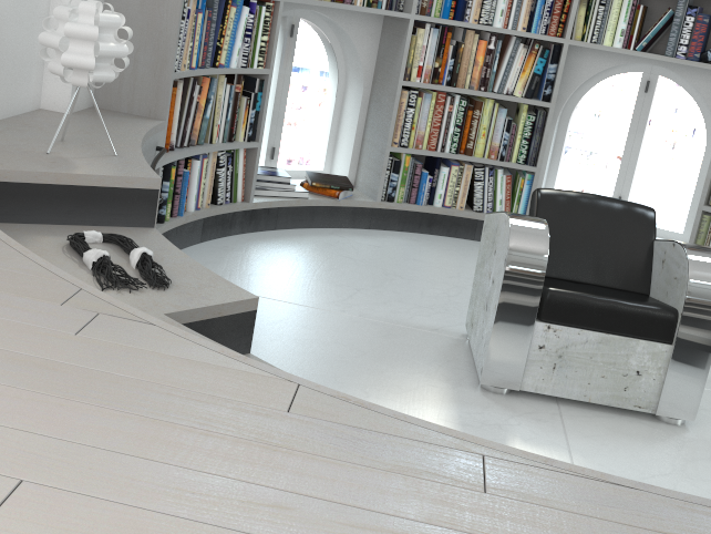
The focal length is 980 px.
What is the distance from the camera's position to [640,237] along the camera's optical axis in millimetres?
4135

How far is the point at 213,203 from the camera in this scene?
5.10m

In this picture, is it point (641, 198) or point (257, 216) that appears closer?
point (257, 216)

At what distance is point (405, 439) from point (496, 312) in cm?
203

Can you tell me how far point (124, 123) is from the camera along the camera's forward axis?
4.04 m

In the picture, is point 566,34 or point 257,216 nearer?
point 257,216

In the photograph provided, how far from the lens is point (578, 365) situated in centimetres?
376

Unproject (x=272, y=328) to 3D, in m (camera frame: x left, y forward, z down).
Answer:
(0.34, 4.04, 0.25)

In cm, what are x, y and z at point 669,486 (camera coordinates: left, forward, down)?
(-103, 333, 72)

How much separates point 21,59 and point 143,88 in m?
0.62

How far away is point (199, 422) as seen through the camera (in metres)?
1.64

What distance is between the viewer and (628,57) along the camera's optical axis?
5.99 metres

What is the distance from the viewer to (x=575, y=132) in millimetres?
29818

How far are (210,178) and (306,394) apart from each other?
3.28 meters

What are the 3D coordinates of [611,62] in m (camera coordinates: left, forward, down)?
(-1.56, 6.02, -1.25)

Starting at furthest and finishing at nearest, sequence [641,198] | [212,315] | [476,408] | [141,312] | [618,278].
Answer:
[641,198], [618,278], [476,408], [212,315], [141,312]

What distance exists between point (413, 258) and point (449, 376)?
1.60 m

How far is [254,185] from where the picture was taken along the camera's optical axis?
5.24m

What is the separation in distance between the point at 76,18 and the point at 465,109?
9.70 feet

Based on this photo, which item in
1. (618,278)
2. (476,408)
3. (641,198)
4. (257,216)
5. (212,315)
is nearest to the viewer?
(212,315)

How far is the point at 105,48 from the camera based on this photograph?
10.4 feet

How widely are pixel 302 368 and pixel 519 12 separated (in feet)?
9.92

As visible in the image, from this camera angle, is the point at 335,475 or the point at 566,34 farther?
the point at 566,34
